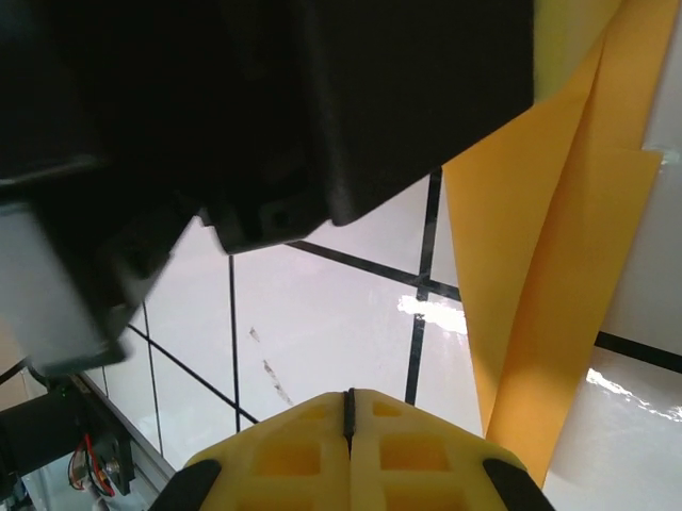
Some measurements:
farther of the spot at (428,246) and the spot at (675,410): the spot at (428,246)
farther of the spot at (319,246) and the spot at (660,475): the spot at (319,246)
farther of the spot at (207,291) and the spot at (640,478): the spot at (207,291)
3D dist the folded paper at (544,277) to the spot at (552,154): 1.2 inches
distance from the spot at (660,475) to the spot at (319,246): 4.5 inches
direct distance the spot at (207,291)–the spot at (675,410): 7.5 inches
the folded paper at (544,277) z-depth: 4.1 inches
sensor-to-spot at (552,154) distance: 3.8 inches
